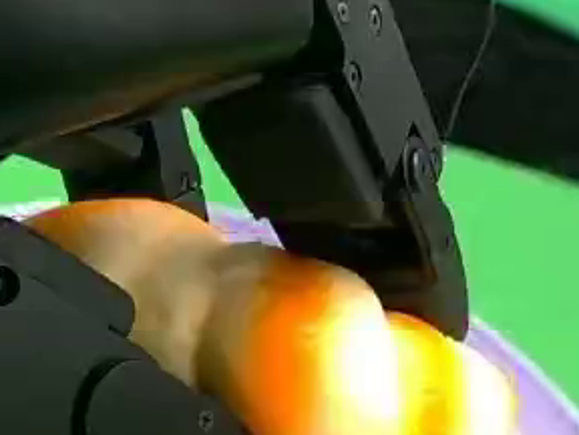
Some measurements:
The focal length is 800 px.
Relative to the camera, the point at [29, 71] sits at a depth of 2.6 in.
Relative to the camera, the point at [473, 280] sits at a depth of 13.3 in.
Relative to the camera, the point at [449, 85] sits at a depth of 31.4 in.
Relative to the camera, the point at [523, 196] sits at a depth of 17.9 in.
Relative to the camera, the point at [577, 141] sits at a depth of 32.1 in.
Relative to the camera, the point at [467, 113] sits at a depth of 31.8 in.
